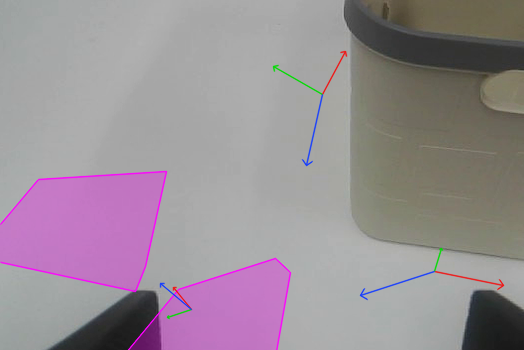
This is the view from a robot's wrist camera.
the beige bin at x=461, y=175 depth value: 33 cm.
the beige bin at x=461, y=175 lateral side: Right.
